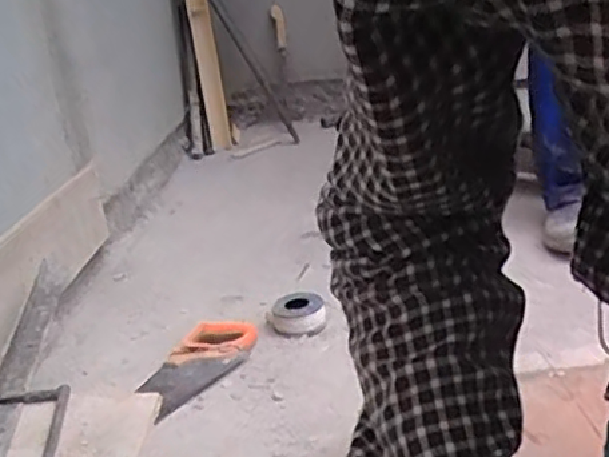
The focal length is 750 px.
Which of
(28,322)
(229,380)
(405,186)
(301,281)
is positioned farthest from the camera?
(301,281)

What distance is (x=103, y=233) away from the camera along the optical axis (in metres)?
1.518

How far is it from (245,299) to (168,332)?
173 millimetres

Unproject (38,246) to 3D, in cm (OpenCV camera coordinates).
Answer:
(-39.3, 2.7, 109.1)

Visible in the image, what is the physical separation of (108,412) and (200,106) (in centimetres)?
194.7

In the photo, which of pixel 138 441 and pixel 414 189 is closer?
pixel 414 189

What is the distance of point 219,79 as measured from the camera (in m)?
2.753

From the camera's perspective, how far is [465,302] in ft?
1.228

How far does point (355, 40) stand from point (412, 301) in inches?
5.98

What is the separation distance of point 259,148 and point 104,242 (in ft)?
3.717

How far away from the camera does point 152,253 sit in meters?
1.641

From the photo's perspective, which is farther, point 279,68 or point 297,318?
point 279,68

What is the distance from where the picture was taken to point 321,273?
58.20 inches

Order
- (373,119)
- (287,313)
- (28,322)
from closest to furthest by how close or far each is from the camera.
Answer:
(373,119), (28,322), (287,313)

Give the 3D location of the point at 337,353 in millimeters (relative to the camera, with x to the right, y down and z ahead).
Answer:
(49, 189, 1143)

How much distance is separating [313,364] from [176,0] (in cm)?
192.1

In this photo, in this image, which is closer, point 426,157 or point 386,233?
point 426,157

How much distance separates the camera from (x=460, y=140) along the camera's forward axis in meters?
0.334

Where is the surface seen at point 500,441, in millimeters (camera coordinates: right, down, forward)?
(91, 99, 354)

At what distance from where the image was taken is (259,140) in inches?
103.86

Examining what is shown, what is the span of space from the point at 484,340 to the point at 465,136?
0.103m

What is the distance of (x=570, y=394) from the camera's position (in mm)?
773

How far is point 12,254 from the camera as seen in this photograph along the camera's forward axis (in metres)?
1.006
